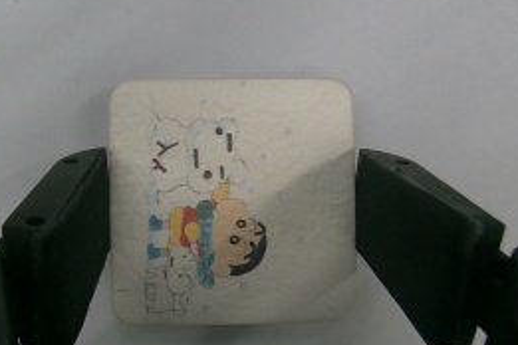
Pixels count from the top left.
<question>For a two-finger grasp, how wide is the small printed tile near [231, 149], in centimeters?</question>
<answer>5.1 cm</answer>
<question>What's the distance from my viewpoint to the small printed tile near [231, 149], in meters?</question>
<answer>0.090 m</answer>
